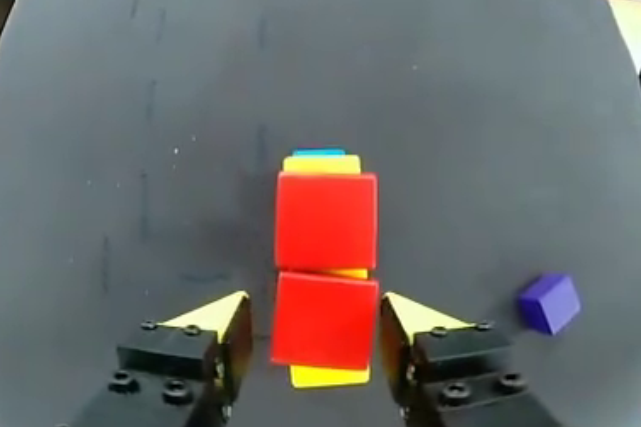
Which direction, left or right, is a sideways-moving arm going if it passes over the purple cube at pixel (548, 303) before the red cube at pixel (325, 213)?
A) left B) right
A)
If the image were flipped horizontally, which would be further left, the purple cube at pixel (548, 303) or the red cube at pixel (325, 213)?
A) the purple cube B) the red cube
A)
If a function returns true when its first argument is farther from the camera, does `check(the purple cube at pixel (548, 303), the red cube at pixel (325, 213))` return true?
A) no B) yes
B)
